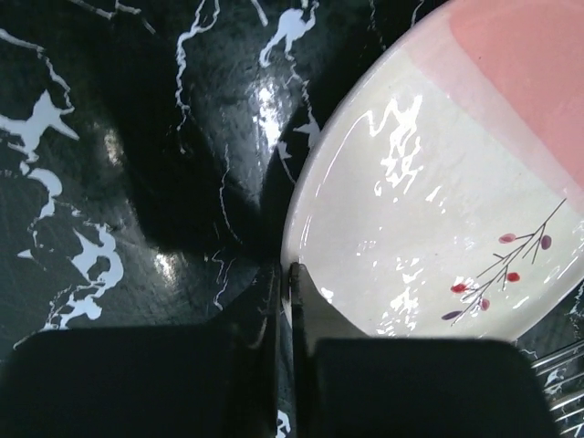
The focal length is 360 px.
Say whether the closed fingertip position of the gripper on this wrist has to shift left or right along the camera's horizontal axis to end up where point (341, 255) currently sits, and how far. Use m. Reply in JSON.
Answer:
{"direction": "right", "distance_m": 0.023}

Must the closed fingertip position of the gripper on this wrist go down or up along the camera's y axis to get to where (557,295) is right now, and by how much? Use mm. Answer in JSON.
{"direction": "down", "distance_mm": 27}

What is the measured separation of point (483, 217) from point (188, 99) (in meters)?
0.14

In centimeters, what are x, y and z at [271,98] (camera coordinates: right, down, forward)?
(-0.8, -4.3, 12.3)

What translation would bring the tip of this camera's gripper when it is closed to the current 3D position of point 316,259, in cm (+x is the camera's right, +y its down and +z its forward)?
(1.2, -0.4, 0.1)

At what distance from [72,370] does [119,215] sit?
0.343ft

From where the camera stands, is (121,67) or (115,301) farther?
(115,301)

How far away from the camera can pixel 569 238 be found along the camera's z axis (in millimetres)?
201

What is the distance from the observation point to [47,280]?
0.419 feet

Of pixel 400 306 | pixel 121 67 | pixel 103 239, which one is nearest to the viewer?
pixel 121 67

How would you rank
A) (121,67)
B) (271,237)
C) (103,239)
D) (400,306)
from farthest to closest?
(400,306) > (271,237) > (103,239) > (121,67)

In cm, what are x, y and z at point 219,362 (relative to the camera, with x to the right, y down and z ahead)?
(-0.9, 1.8, 4.4)

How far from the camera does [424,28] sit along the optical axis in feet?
0.40

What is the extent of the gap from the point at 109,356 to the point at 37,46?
10.3 centimetres

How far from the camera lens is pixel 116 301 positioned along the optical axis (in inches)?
5.53

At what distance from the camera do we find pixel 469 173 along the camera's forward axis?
0.15m

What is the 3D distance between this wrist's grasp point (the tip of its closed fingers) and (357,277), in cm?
3.5

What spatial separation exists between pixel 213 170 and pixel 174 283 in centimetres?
5.1

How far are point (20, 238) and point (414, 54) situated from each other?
0.15 meters

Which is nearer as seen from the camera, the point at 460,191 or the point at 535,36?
the point at 535,36

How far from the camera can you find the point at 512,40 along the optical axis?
13.0 centimetres

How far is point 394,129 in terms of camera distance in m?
0.13

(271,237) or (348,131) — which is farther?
(271,237)

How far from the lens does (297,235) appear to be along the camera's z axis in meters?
0.14

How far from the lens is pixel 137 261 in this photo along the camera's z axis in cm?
13.5

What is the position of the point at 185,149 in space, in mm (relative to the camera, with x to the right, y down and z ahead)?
(-37, -25, 122)

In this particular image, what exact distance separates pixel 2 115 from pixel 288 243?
0.327 feet
